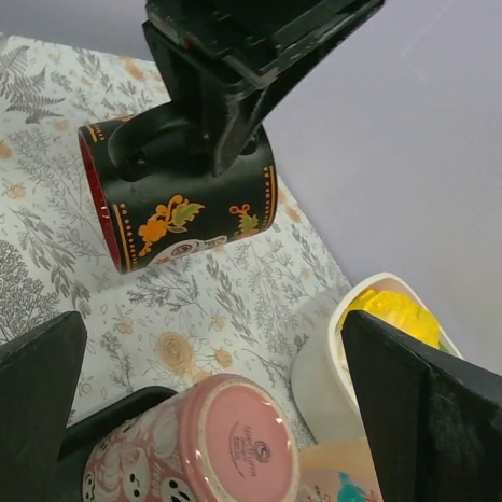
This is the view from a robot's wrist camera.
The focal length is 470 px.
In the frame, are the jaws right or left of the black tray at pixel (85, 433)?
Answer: Right.
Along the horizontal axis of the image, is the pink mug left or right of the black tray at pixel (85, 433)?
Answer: Right.
